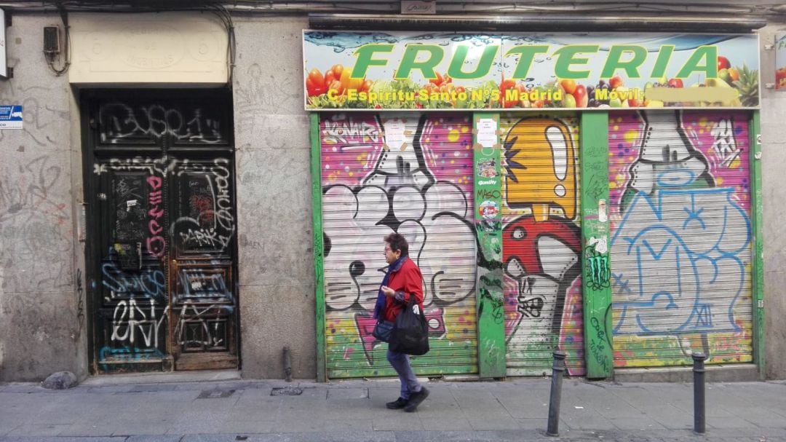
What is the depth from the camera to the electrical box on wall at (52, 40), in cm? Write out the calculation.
Edges: (51, 25), (51, 55)
True size across the view ~ 35.7 cm
Size in pixels = 55 - 25 = 30 px
Focal length ~ 580 px
Depth = focal length * true size / size in pixels = 580 * 35.7 / 30 = 690.2 cm
